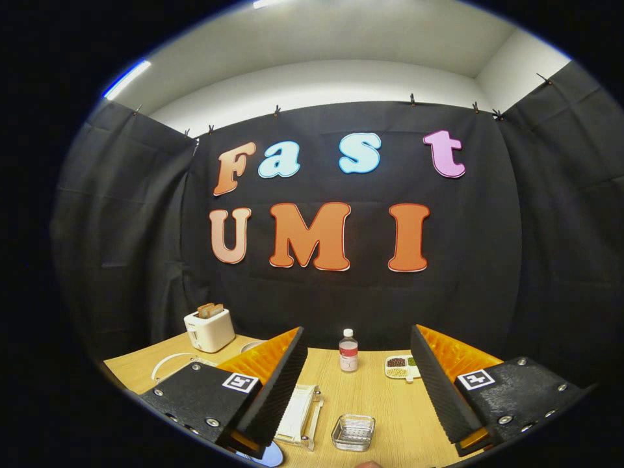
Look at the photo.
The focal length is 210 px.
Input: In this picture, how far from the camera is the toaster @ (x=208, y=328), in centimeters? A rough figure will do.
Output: In camera coordinates, the toaster @ (x=208, y=328) has a depth of 64 centimeters.
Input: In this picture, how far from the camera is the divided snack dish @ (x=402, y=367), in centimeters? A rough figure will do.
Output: In camera coordinates, the divided snack dish @ (x=402, y=367) has a depth of 50 centimeters.
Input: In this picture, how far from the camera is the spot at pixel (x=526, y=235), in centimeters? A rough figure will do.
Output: In camera coordinates, the spot at pixel (x=526, y=235) has a depth of 53 centimeters.
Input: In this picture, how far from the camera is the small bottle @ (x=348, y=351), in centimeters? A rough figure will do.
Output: In camera coordinates, the small bottle @ (x=348, y=351) has a depth of 53 centimeters.
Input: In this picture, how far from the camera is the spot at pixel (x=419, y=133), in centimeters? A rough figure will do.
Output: In camera coordinates, the spot at pixel (x=419, y=133) has a depth of 74 centimeters.
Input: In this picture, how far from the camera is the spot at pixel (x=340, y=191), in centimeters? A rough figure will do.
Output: In camera coordinates, the spot at pixel (x=340, y=191) has a depth of 83 centimeters.
